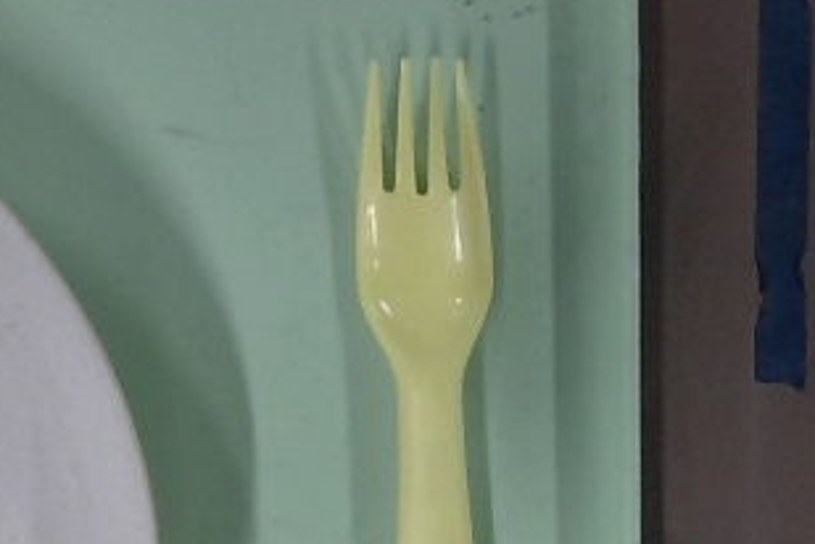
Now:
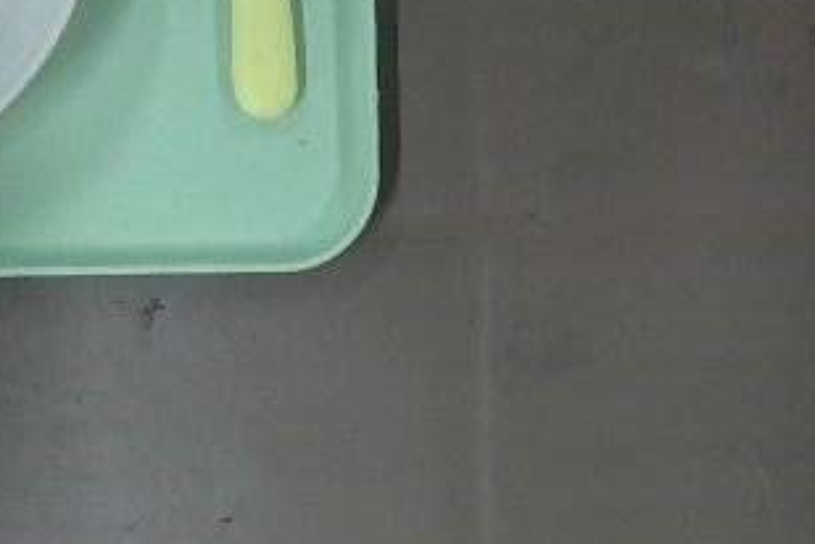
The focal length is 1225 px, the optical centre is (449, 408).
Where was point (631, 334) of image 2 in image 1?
out of view
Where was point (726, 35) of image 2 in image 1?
out of view
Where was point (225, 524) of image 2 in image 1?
out of view
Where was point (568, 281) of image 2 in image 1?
out of view
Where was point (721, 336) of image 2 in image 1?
out of view
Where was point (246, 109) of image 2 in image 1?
out of view
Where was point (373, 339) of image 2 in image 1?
out of view
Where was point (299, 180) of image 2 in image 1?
out of view
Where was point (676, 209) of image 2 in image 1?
out of view
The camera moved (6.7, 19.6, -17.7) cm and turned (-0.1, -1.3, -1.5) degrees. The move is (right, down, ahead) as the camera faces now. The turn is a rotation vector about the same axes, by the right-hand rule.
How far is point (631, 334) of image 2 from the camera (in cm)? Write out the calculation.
Same point in image 1: out of view, so can't triangulate
Depth by eye: about 45.5 cm
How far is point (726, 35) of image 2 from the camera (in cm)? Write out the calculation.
Same point in image 1: out of view, so can't triangulate
Depth by eye: about 43.6 cm
